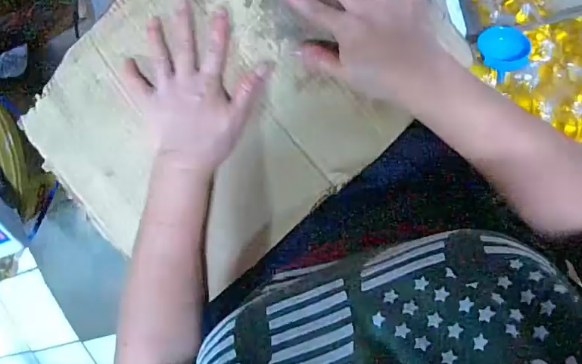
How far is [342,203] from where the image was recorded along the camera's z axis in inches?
16.36

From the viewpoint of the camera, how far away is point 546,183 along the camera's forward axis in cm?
29.0

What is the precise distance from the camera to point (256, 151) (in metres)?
0.441

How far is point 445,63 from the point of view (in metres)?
0.343

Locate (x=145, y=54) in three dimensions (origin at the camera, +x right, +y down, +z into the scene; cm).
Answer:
(-14.4, -11.7, 42.4)

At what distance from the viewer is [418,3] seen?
1.215 feet

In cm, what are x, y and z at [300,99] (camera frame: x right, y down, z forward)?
(0.8, -7.6, 42.7)

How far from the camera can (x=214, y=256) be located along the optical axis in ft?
1.439

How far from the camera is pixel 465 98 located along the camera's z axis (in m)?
0.325

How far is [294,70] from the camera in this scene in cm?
42.3

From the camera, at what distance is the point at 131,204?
1.476 feet
